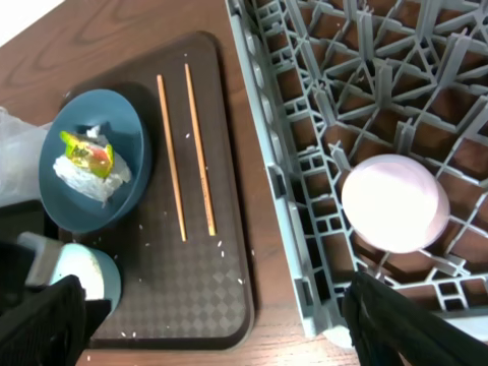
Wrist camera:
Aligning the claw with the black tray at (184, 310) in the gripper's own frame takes 1.3 in left and 9.5 in down.
